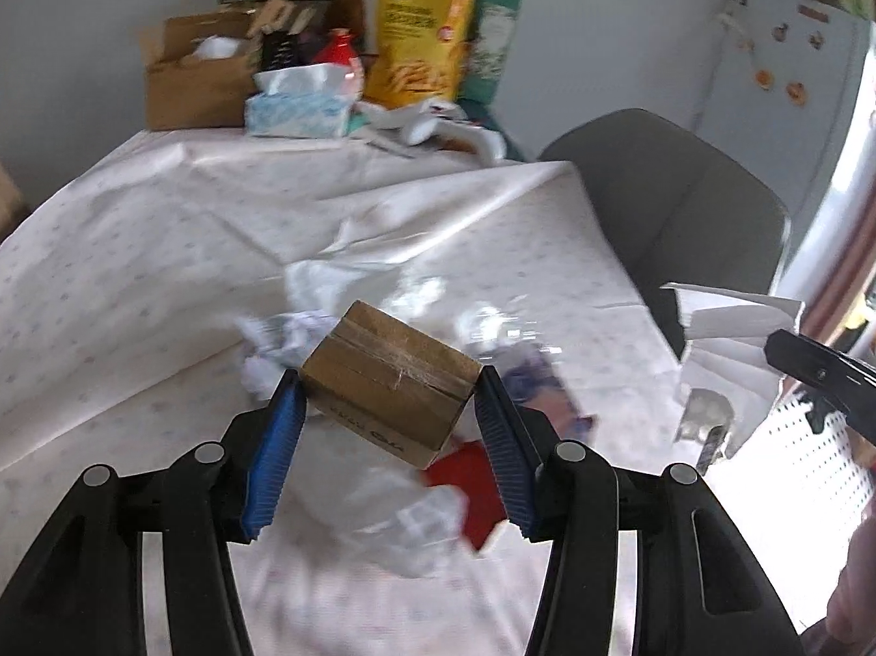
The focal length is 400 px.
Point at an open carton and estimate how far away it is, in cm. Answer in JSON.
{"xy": [193, 81], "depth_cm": 48.9}
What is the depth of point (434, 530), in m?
0.158
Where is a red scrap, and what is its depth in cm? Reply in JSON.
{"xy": [470, 484], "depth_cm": 19.7}
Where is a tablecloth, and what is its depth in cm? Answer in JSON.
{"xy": [95, 315], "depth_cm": 24.5}
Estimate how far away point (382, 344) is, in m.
0.117
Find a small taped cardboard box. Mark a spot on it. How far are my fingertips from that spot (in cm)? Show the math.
Where the fingertips would meet: at (387, 380), depth ~ 13.1 cm
Small taped cardboard box: at (392, 380), depth ~ 11.1 cm
Ahead = object depth - fingertip depth = 11.1 - 13.1 = -2.0 cm
Right of the fingertips ~ 0.1 cm
Down from the fingertips ~ -0.5 cm
Straight-line distance = sqrt(ahead**2 + right**2 + down**2) = sqrt((-2.0)**2 + 0.1**2 + (-0.5)**2) = 2.1 cm
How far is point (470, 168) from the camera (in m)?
0.529
